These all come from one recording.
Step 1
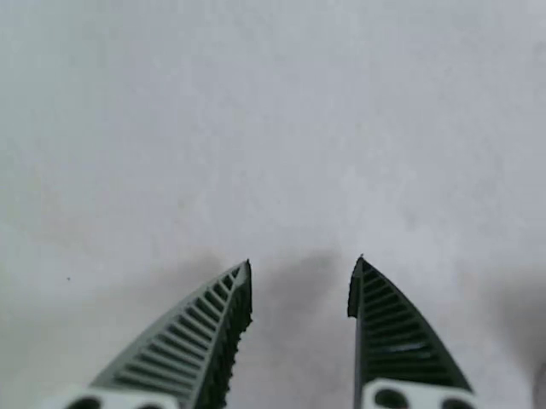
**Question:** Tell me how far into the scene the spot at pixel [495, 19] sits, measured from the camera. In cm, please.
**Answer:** 14.1

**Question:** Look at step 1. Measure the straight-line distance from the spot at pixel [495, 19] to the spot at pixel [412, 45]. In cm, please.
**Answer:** 3.3

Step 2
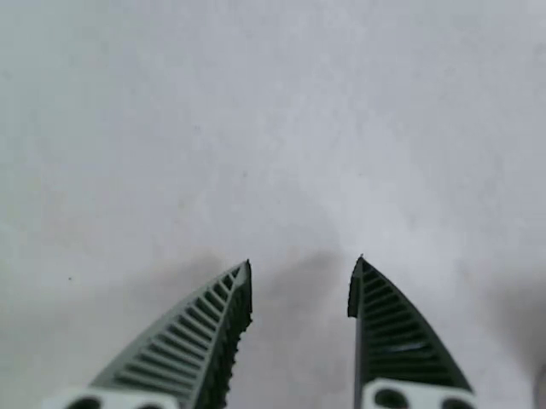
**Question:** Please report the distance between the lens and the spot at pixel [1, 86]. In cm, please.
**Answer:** 13.5

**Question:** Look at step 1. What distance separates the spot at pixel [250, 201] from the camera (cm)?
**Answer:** 13.7

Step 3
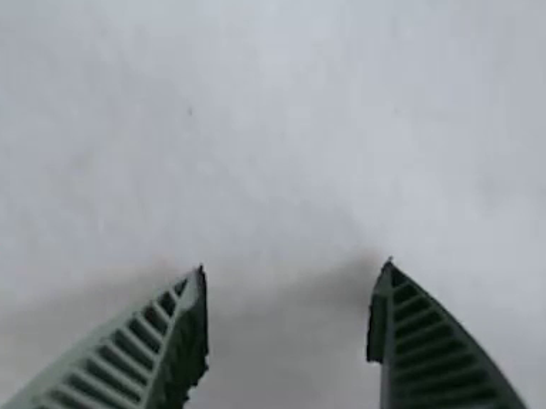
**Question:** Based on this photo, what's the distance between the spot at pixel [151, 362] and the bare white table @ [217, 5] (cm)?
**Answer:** 7.8

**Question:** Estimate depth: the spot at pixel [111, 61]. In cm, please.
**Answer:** 14.1

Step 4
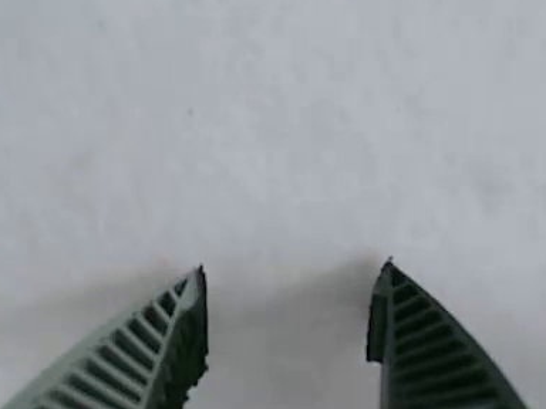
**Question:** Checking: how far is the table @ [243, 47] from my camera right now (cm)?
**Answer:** 13.5

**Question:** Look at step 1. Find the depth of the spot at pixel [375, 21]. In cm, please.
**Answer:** 13.9

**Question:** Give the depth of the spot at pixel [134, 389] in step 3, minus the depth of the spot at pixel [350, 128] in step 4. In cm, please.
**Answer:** -2.8

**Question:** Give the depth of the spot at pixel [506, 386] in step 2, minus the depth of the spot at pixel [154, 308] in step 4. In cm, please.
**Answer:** 2.5

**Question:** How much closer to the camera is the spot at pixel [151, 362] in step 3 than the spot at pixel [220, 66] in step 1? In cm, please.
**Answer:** 2.5

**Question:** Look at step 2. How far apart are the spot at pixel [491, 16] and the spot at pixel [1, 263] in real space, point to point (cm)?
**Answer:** 20.1

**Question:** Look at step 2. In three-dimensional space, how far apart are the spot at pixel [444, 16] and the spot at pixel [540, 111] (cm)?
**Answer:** 5.2

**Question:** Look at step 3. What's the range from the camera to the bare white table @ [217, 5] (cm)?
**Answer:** 14.1

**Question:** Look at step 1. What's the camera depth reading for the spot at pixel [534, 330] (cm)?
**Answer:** 14.2

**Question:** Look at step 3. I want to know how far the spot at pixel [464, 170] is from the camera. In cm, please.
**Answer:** 13.5

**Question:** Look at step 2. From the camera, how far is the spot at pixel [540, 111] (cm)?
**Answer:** 14.8

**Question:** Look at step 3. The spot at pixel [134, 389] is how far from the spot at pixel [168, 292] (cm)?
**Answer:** 2.7

